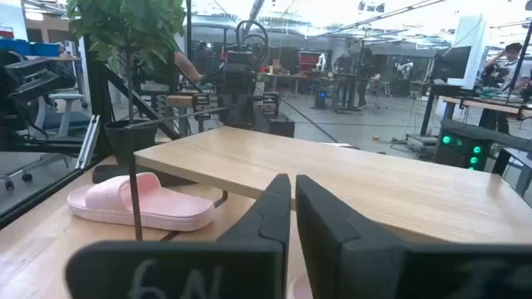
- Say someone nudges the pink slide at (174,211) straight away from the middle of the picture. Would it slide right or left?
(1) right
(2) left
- (2) left
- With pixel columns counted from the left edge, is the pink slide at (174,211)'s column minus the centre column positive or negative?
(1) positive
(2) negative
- (2) negative
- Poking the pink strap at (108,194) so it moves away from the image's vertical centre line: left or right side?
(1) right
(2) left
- (1) right
